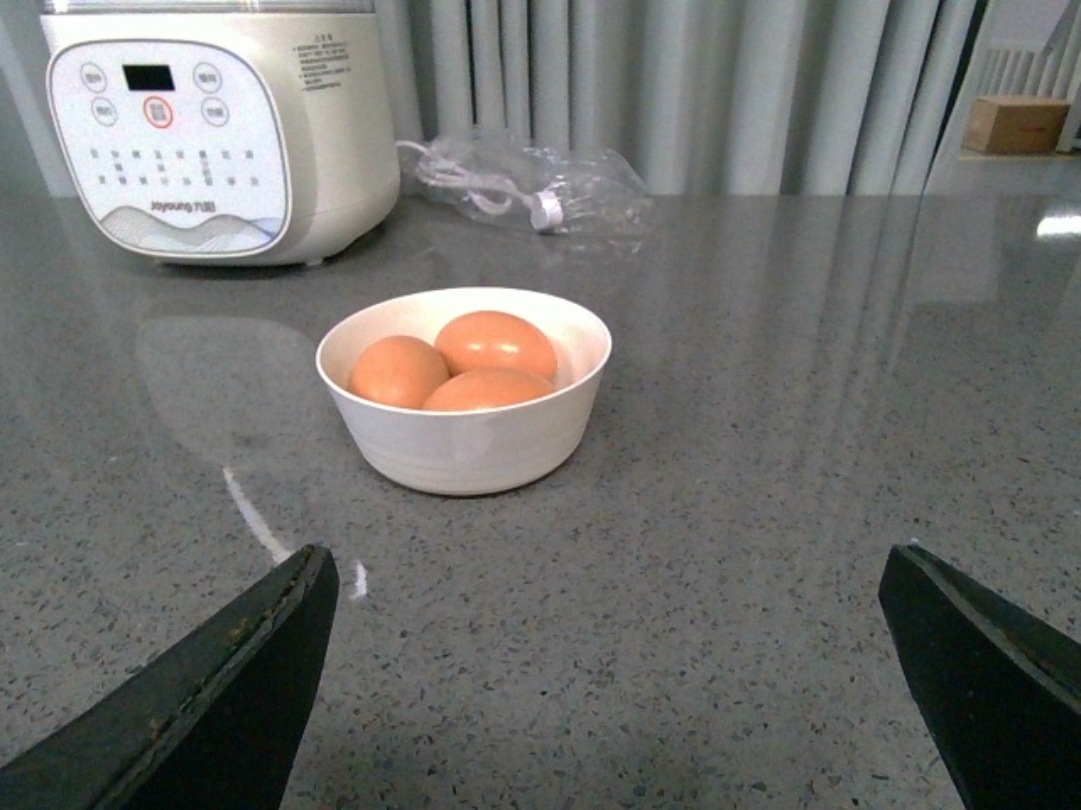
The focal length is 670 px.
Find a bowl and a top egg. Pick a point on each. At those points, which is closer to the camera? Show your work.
Bowl: at (485, 451), depth: about 23.7 cm
Top egg: at (485, 338), depth: about 29.3 cm
Comparison: 23.7 < 29.3
Closer: bowl
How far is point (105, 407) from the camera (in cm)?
32.1
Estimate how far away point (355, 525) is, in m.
0.25
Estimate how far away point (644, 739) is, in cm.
17.4
